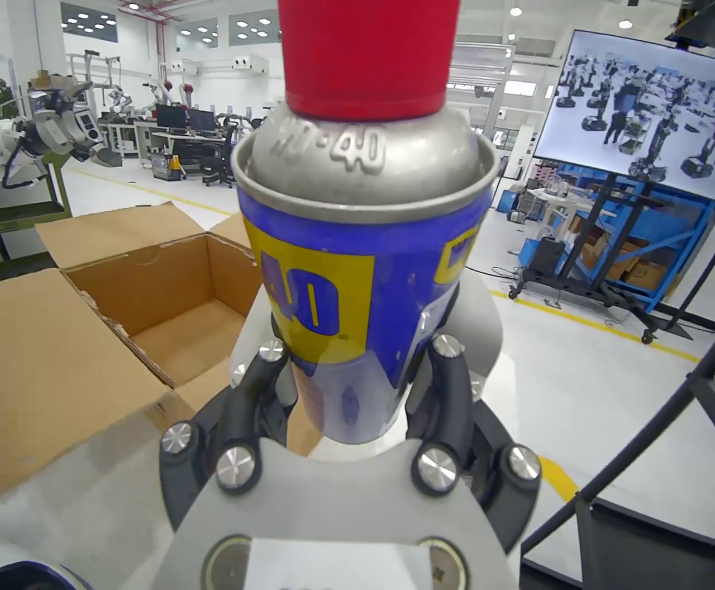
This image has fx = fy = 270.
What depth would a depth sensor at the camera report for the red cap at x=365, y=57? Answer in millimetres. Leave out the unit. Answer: 46
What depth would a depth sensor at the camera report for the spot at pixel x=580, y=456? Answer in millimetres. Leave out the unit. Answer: 991
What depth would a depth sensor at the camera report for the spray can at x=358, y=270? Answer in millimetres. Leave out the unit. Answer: 59
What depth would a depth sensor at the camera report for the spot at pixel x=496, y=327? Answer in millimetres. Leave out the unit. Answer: 92
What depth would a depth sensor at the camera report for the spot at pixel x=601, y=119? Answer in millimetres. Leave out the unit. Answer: 1659
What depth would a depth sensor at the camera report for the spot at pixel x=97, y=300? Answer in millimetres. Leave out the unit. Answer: 398
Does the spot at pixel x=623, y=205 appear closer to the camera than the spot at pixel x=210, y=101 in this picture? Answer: yes
